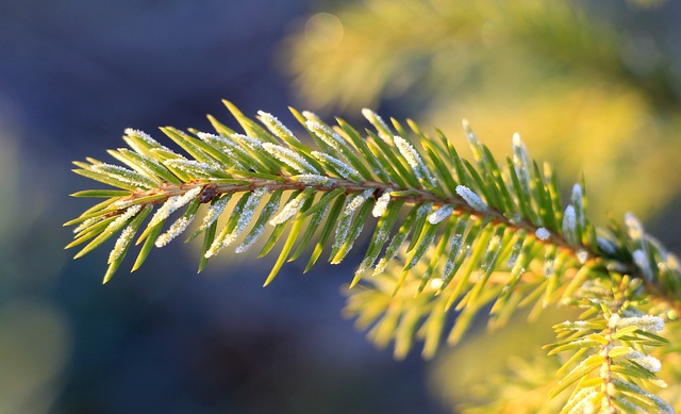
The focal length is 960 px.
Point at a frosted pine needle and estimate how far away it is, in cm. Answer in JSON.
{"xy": [125, 175], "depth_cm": 19.9}
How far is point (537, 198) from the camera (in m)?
0.226
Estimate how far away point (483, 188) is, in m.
0.219
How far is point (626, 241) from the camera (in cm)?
23.4
